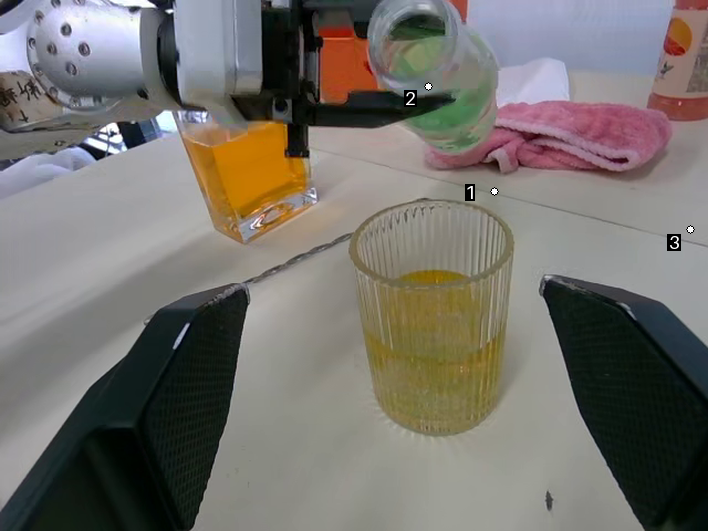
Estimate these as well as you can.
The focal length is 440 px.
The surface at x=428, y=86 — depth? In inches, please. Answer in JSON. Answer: {"value_in": 8.1}
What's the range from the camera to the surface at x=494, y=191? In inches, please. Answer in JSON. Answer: {"value_in": 15.5}
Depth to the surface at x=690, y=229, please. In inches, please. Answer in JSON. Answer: {"value_in": 12.2}
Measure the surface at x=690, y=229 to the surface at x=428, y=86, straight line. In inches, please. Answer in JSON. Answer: {"value_in": 9.5}
